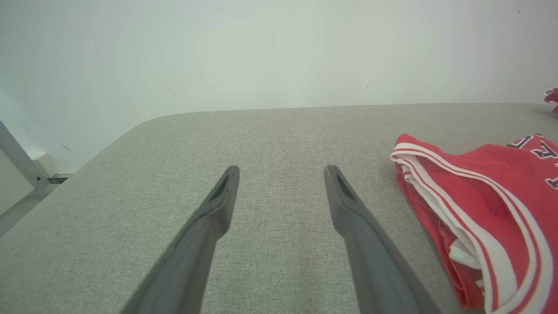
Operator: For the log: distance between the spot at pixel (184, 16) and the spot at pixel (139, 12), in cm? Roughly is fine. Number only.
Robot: 12
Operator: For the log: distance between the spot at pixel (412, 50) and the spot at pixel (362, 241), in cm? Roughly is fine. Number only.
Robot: 70
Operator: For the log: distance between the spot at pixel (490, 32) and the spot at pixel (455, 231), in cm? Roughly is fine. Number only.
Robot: 71
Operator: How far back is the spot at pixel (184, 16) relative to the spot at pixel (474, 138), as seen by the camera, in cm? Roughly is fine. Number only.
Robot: 22
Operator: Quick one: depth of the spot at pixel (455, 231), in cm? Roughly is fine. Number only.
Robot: 17
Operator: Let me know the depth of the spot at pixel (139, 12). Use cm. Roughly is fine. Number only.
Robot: 53
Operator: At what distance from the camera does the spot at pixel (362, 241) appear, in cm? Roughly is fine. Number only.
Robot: 7
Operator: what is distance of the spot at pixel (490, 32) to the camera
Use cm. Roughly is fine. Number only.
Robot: 54
